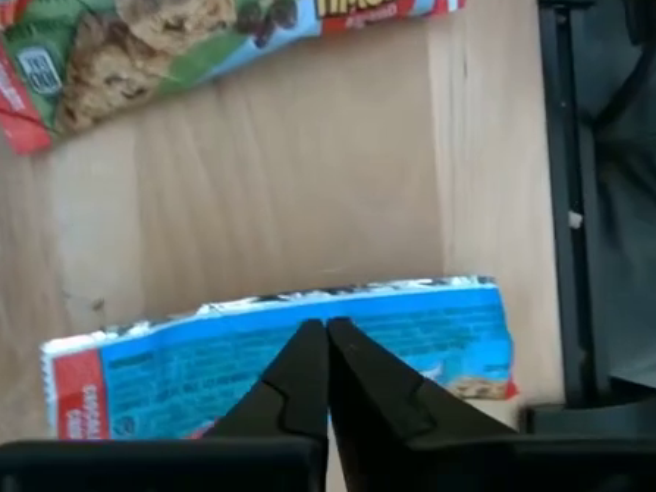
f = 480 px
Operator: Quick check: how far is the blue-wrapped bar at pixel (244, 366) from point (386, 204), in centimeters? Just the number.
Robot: 6.7
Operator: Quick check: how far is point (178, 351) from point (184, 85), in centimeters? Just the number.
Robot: 7.2
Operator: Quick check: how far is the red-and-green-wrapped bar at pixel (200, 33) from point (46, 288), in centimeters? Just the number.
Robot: 7.9
